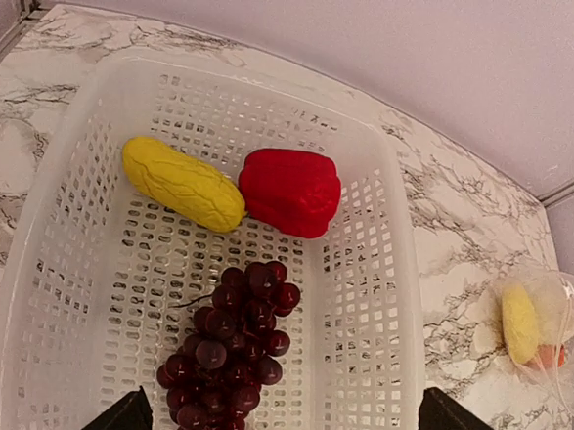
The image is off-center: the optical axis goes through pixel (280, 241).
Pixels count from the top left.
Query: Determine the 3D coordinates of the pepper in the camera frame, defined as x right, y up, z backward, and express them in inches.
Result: (0.3, 1.8, -10.9)
